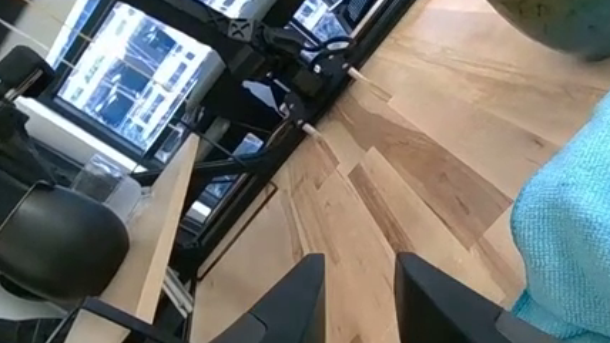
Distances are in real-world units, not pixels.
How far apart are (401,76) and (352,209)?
19.5cm

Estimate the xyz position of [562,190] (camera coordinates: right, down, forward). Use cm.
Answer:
(11.0, 0.8, 19.3)

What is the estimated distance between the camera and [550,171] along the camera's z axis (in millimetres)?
206

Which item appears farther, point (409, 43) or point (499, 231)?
point (409, 43)

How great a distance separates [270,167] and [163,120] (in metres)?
3.02

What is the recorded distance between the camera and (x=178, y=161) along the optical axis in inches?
23.22

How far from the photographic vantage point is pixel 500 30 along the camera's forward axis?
430 millimetres

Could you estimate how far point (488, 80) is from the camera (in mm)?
399

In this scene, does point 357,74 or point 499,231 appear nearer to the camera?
point 499,231

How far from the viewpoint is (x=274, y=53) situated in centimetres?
68.3

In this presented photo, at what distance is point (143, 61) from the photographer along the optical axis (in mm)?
3426

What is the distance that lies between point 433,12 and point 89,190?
492 mm

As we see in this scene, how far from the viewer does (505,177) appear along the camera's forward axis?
0.31m

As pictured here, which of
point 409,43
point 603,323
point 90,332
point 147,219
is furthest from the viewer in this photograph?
point 409,43

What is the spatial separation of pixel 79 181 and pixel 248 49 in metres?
0.28

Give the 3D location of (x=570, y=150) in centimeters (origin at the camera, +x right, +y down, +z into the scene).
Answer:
(12.1, -1.0, 20.6)

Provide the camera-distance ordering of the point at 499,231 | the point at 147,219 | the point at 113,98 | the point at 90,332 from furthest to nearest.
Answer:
the point at 113,98, the point at 147,219, the point at 90,332, the point at 499,231

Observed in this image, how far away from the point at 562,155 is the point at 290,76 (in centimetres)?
53.5

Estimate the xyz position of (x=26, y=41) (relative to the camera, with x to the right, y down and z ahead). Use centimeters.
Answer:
(-189.9, -88.2, 324.4)

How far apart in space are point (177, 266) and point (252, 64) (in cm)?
35.9

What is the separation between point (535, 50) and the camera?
1.206ft

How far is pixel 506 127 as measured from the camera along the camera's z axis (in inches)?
13.42

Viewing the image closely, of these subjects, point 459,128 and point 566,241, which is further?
point 459,128
